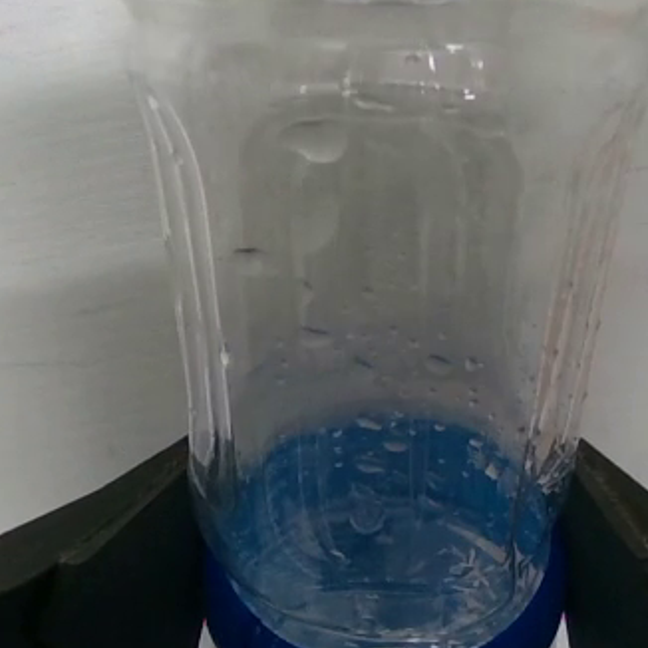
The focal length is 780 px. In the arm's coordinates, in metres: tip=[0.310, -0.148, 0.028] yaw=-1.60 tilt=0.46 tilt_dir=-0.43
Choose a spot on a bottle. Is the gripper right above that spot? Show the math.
Bottle: pixel (396, 72)
Where the gripper would land: (386, 451)
Error right in the image ≈ 0.005 m
Error up in the image ≈ 0.067 m
Image right, in the arm's axes = (cos(yaw), sin(yaw)) = (cos(-1.60), sin(-1.60)) = (-0.029, -1.000)
Image up, in the arm's axes = (-sin(yaw), cos(yaw)) = (1.000, -0.029)
Move = error right · image right + error up · image up = 0.005 · (-0.029, -1.000) + 0.067 · (1.000, -0.029) = (0.067, -0.007) m
New position = tip + move = (0.310, -0.148) + (0.067, -0.007) = (0.377, -0.155) m
Length of the move = √(0.067² + (-0.007)²) = 0.067 m
Lined up (within 0.02 m)? 0.067 ≥ 0.02, so no
